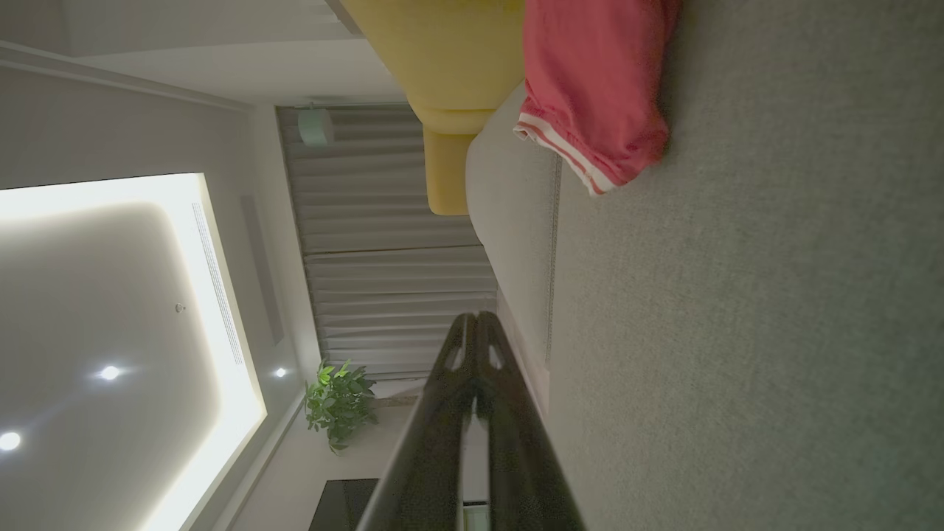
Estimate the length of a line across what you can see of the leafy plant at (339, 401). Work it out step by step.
Real size ≈ 70.9 cm
Edges: (308, 427), (366, 379)
Size in the image = √((366 - 308)² + (427 - 379)²) = 75 px
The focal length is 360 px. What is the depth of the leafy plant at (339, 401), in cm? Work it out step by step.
Distance = focal length × real size / size in the image = 360 × 70.9 / 75 = 340.3 cm
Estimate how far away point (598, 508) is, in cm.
27.7
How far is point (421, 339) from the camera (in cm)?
415.9
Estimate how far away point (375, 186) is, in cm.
359.1
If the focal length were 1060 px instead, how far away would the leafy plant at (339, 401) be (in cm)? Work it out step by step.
Distance = focal length × real size / size in the image = 1060 × 70.9 / 75 = 1002.1 cm
